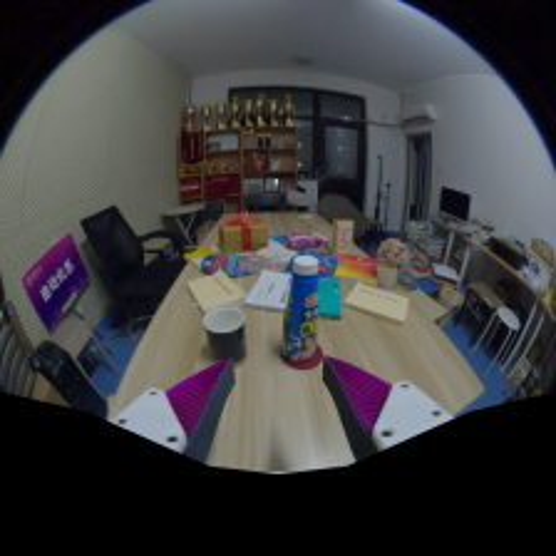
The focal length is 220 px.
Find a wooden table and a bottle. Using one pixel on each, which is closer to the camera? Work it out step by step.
Wooden table: at (269, 410), depth ≈ 32.1 cm
Bottle: at (304, 309), depth ≈ 36.5 cm
Compare the depths: 32.1 < 36.5
Closer to the camera: wooden table
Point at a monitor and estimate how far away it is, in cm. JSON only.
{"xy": [455, 212], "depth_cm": 194.5}
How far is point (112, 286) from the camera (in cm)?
113.2
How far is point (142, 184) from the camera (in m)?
1.89
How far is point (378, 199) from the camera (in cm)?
337.2
